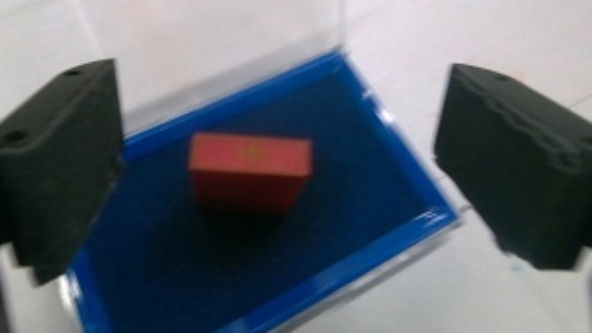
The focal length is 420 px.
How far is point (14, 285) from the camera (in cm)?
14.6
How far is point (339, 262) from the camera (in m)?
0.14
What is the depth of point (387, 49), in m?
0.20
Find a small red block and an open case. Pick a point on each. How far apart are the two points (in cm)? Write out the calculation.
Small red block: at (250, 172), depth ≈ 11.6 cm
Open case: at (381, 183), depth ≈ 15.7 cm
Difference in the image plane ≈ 5.0 cm
Depth difference = 15.7 - 11.6 = 4.1 cm
Straight-line distance = √(difference in the image plane² + depth difference²) = √(5.0² + 4.1²) = 6.5 cm
